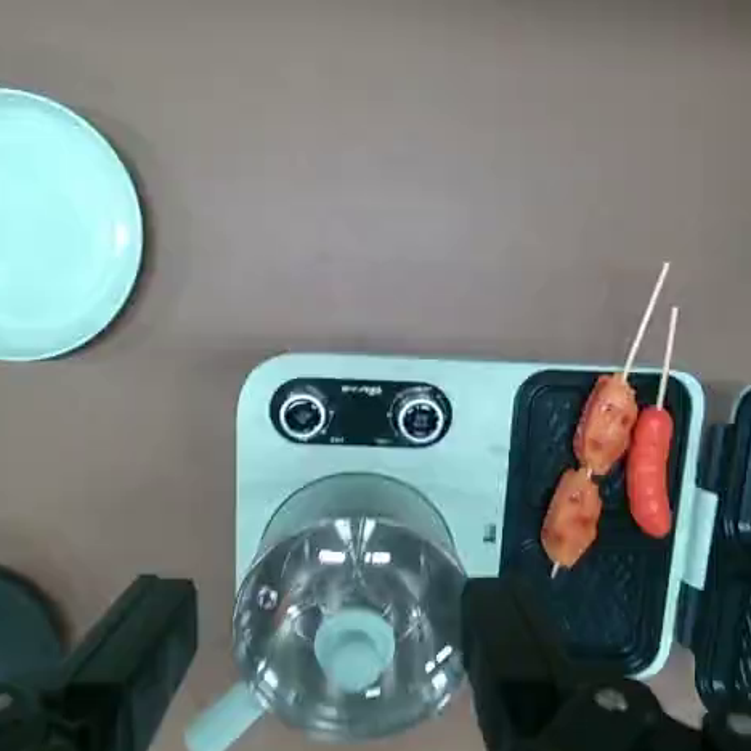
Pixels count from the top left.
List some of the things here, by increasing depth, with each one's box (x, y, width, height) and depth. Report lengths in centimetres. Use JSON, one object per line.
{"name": "meat skewer", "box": [541, 262, 128, 316], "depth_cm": 45.4}
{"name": "red sausage on stick", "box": [626, 306, 51, 232], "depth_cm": 45.4}

